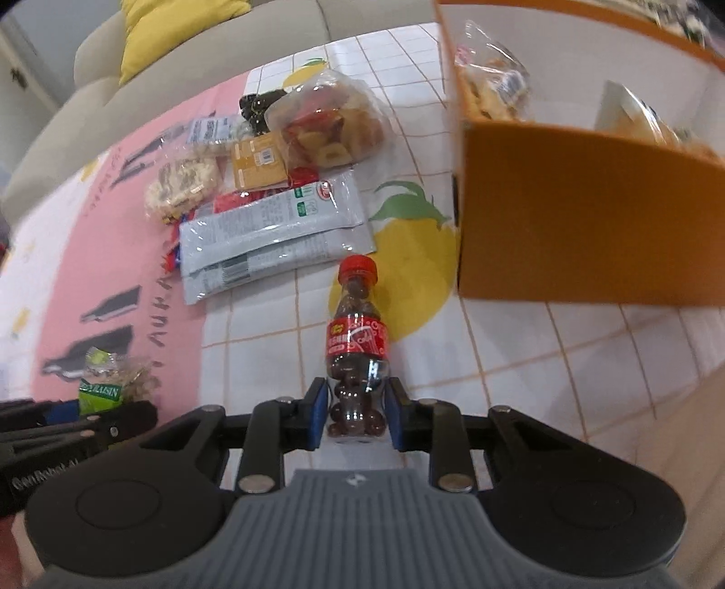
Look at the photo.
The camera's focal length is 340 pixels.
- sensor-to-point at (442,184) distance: 22.3 cm.
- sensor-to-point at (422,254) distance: 20.0 cm.
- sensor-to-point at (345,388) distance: 13.3 cm.
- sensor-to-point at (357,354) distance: 13.7 cm.
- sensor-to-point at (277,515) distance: 4.6 cm.
